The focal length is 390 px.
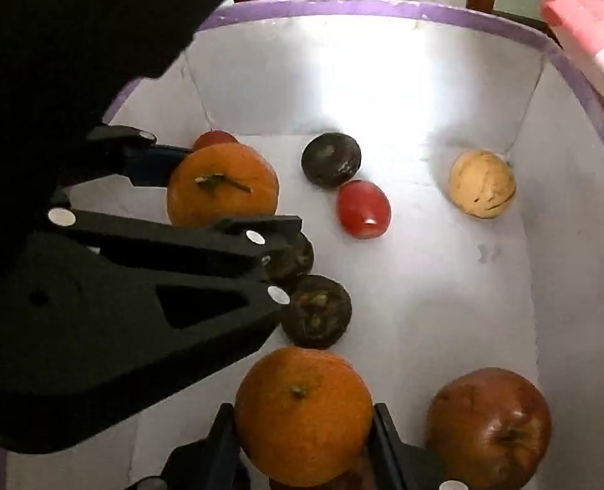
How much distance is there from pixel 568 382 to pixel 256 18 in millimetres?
283

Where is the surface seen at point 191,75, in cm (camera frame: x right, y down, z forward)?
(-7.8, -12.5, 25.7)

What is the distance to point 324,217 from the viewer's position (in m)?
0.264

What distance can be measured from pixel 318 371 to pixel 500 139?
25.3 centimetres

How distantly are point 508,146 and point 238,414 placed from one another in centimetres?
27.9

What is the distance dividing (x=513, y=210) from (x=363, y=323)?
0.143 metres

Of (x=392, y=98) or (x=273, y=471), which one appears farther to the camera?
(x=392, y=98)

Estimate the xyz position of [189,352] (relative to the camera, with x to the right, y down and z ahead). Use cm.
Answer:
(-2.2, 2.0, 7.1)

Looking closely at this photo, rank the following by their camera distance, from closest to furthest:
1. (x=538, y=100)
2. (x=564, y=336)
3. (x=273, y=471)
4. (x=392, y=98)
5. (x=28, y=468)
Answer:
1. (x=273, y=471)
2. (x=28, y=468)
3. (x=564, y=336)
4. (x=538, y=100)
5. (x=392, y=98)

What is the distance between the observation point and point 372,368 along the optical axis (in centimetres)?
21.0

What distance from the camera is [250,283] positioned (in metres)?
0.101

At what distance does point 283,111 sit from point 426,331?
0.190m

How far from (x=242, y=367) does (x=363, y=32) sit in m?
0.226

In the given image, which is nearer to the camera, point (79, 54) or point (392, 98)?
point (79, 54)

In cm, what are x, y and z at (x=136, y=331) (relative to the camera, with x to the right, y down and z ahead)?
(-3.0, 1.4, 6.4)

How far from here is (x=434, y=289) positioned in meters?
0.230

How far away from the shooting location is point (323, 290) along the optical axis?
212 mm

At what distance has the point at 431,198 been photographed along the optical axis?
265 mm

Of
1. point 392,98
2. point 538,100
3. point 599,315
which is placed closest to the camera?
point 599,315

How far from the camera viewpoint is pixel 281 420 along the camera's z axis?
0.093m

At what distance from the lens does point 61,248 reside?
0.064 m

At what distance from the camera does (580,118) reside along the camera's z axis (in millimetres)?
172

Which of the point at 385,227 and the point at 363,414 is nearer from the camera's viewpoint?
the point at 363,414
